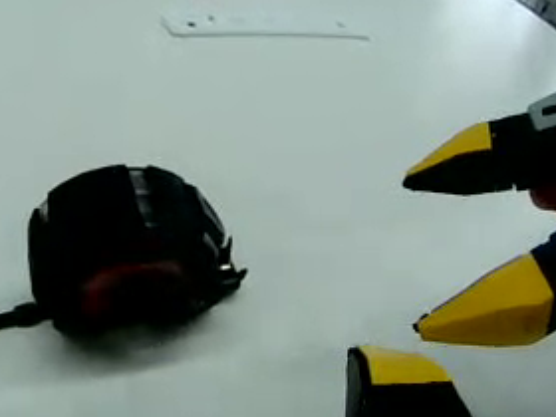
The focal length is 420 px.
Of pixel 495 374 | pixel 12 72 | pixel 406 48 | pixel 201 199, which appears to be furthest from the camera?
pixel 406 48

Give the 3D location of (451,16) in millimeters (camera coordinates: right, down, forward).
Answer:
(426, -409, 842)

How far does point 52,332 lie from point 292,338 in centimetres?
13.0

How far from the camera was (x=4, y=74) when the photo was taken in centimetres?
31.1

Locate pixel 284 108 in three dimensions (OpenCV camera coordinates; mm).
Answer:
(8, -92, 384)

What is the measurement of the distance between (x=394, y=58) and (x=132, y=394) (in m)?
0.52

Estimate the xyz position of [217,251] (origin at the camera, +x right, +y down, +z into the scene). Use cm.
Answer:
(-2.7, 2.0, 19.2)

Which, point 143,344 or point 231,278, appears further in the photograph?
point 231,278

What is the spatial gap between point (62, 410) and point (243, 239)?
0.492 feet

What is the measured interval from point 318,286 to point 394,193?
124 mm

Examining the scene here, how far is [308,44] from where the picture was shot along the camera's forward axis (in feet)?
1.63

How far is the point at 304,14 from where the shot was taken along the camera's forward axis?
570 millimetres

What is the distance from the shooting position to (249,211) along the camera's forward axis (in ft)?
0.94

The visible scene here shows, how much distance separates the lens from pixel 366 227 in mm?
308

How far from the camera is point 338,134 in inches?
14.89

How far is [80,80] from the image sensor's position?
33.1cm

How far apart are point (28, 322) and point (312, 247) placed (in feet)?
0.59

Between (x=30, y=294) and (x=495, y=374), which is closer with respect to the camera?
(x=30, y=294)

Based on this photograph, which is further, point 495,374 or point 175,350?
point 495,374

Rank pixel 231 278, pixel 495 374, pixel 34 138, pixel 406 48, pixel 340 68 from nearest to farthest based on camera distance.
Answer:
pixel 231 278 < pixel 495 374 < pixel 34 138 < pixel 340 68 < pixel 406 48

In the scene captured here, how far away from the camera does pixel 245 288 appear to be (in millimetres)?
245

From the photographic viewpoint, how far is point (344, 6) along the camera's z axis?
0.65 meters

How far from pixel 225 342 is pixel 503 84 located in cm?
64.6
